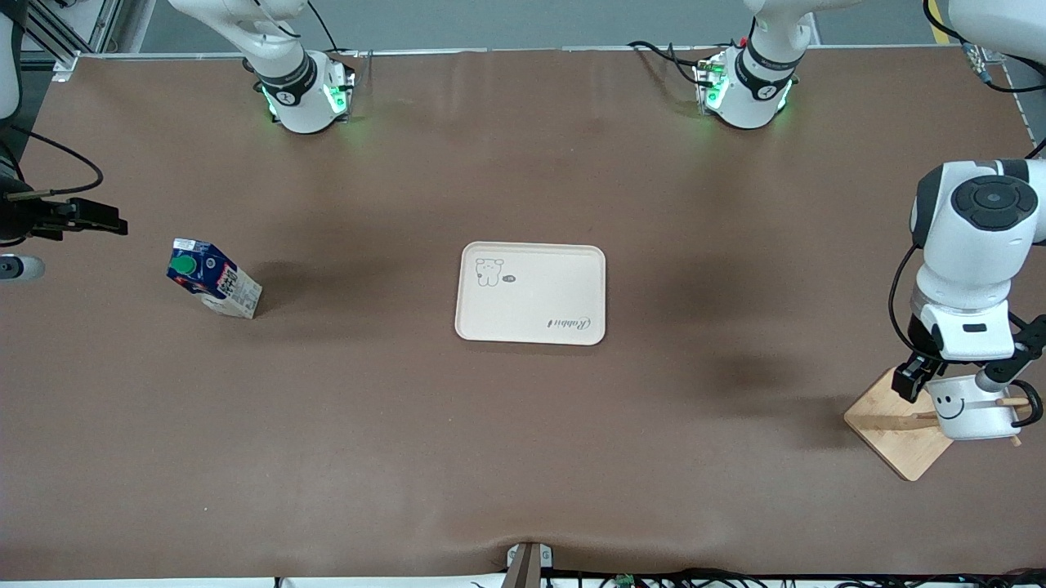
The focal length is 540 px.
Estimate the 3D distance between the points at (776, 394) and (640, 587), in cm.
44.2
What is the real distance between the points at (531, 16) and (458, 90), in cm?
136.8
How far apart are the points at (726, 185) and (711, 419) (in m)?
0.53
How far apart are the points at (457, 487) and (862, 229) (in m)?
1.01
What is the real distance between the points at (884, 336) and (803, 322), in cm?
16.2
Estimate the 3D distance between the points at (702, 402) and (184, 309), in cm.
107.9
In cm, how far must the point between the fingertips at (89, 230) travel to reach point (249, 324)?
40.4
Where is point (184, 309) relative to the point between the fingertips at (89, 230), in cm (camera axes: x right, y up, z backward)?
-11.1, -12.1, -38.6
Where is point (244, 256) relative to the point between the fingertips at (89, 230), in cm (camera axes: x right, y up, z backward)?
-0.9, -0.6, -43.4
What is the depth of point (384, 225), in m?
1.20
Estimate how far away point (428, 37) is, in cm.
241.5
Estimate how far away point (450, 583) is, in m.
0.94
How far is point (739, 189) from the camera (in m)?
1.21
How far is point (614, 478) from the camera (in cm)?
100.0
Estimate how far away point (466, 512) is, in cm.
98.2
